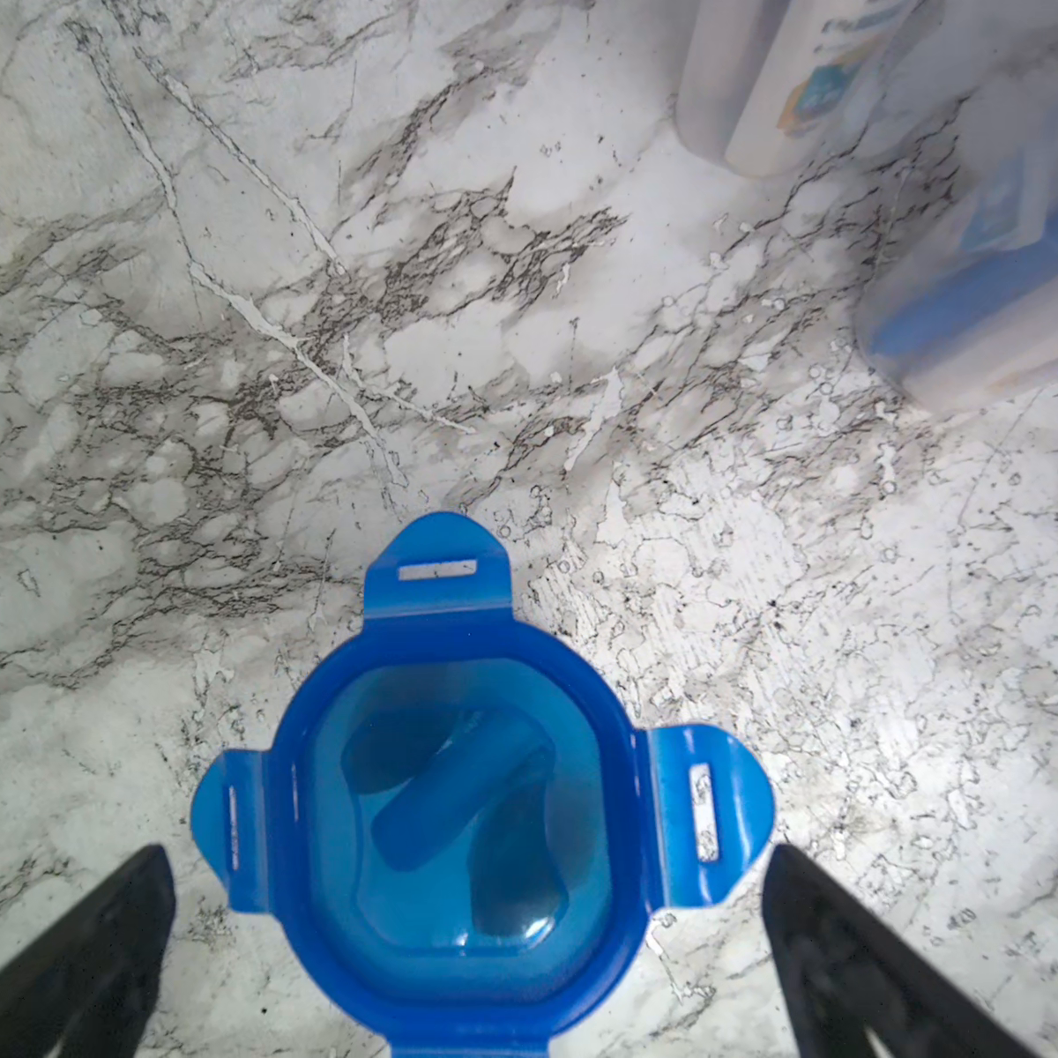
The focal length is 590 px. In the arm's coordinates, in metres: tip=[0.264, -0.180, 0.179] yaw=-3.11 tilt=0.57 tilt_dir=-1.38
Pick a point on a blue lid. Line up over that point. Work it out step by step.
Blue lid: at (461, 835)
Going straight down, the gripper lands at: (467, 813)
Offset right in the picture ≈ -0.001 m
Offset up in the picture ≈ -0.004 m
Picture right, in the arm's axes = (cos(yaw), sin(yaw)) = (cos(-3.11), sin(-3.11)) = (-1.000, -0.032)
Picture up, in the arm's axes = (-sin(yaw), cos(yaw)) = (0.032, -1.000)
Move = offset right × picture right + offset up × picture up = -0.001 × (-1.000, -0.032) + (-0.004) × (0.032, -1.000) = (0.001, 0.004) m
Goal = tip + move = (0.264, -0.180) + (0.001, 0.004) = (0.265, -0.176) m
Length of the move = √(0.001² + 0.004²) = 0.004 m
Lined up already (within 0.02 m)? 0.004 < 0.02, so yes
